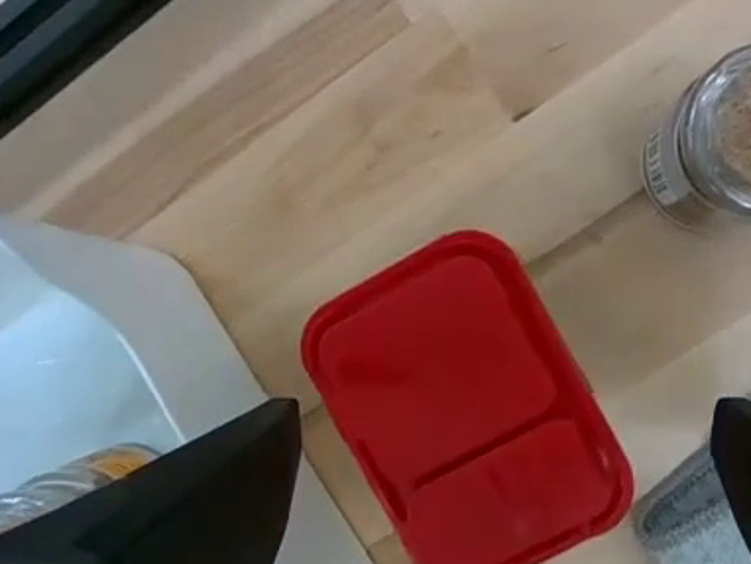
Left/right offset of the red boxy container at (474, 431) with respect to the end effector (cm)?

I'd say 0.6 cm left.

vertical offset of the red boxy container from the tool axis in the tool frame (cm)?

Go 0.8 cm down.

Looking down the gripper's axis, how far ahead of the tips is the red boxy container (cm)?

About 1.1 cm.

